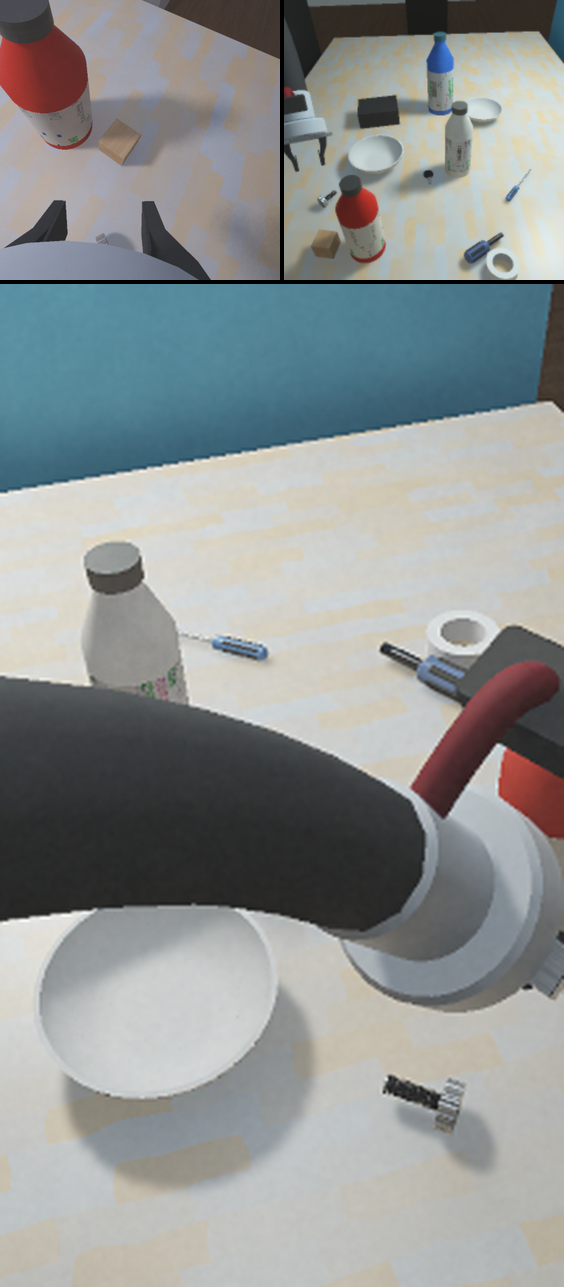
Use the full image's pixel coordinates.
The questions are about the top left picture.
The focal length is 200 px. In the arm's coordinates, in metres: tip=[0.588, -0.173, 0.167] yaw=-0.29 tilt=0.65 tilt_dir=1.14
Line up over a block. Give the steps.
Block: pixel (118, 141)
Going straight down, the gripper lands at: (102, 214)
Gap right in the image: about 0.012 m
Gap up in the image: about 0.067 m
Image right, in the arm's axes = (cos(yaw), sin(yaw)) = (cos(-0.29), sin(-0.29)) = (0.958, -0.286)
Image up, in the arm's axes = (-sin(yaw), cos(yaw)) = (0.286, 0.958)
Move = gap right * image right + gap up * image up = 0.012 * (0.958, -0.286) + 0.067 * (0.286, 0.958) = (0.031, 0.061) m
New position = tip + move = (0.588, -0.173) + (0.031, 0.061) = (0.619, -0.112) m
Length of the move = sqrt(0.031^2 + 0.061^2) = 0.068 m
Lined up already (within 0.02 m)? 0.068 >= 0.02, so no
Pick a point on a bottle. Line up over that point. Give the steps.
Bottle: pixel (40, 65)
Going straight down, the gripper lands at: (102, 214)
Gap right in the image: about -0.041 m
Gap up in the image: about 0.079 m
Image right, in the arm's axes = (cos(yaw), sin(yaw)) = (cos(-0.29), sin(-0.29)) = (0.958, -0.286)
Image up, in the arm's axes = (-sin(yaw), cos(yaw)) = (0.286, 0.958)
Move = gap right * image right + gap up * image up = -0.041 * (0.958, -0.286) + 0.079 * (0.286, 0.958) = (-0.017, 0.087) m
New position = tip + move = (0.588, -0.173) + (-0.017, 0.087) = (0.571, -0.086) m
Length of the move = sqrt((-0.017)^2 + 0.087^2) = 0.089 m
Lined up already (within 0.02 m)? 0.089 >= 0.02, so no
